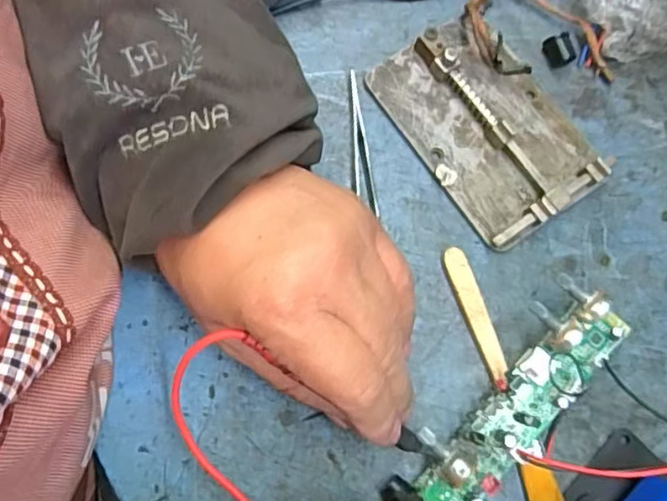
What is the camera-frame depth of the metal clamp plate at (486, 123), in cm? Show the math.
Edge pixels: (416, 36), (558, 215)
Physical size across the view ≈ 12.1 cm
Apparent size = sqrt((558 - 416)^2 + (215 - 36)^2) = 228 px
Focal length ≈ 620 px
Distance = focal length * physical size / apparent size = 620 * 12.1 / 228 = 32.9 cm
